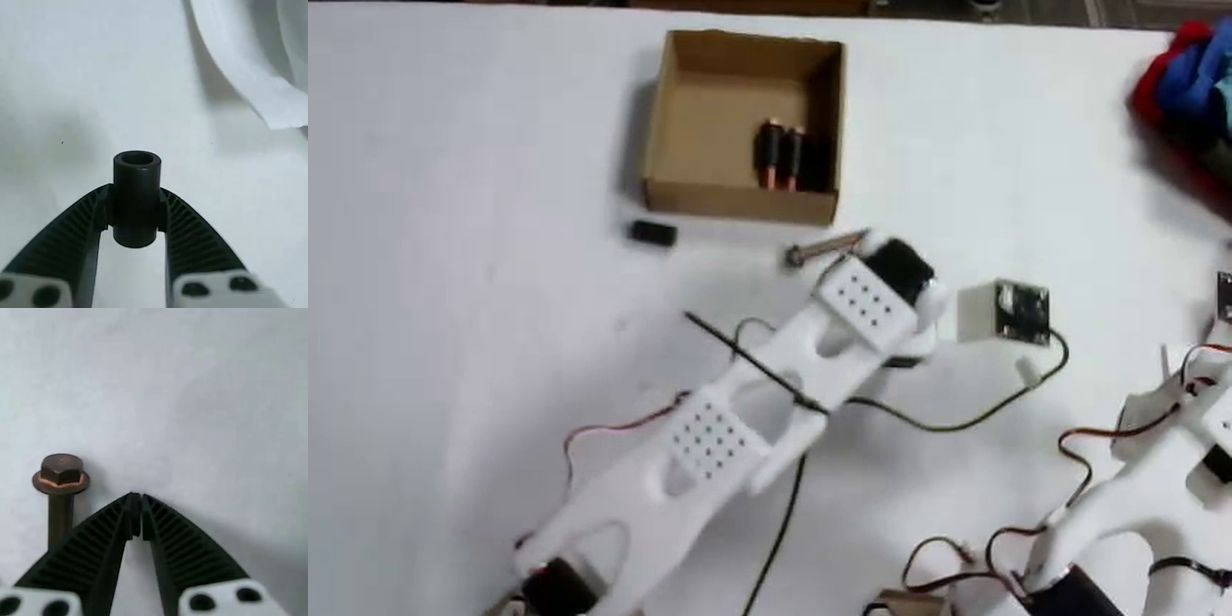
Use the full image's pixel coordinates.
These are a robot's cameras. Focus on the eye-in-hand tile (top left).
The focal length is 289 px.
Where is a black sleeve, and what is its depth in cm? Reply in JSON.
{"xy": [136, 172], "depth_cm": 11.7}
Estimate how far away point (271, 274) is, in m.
0.192
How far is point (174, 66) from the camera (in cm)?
15.3
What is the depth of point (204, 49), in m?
0.151
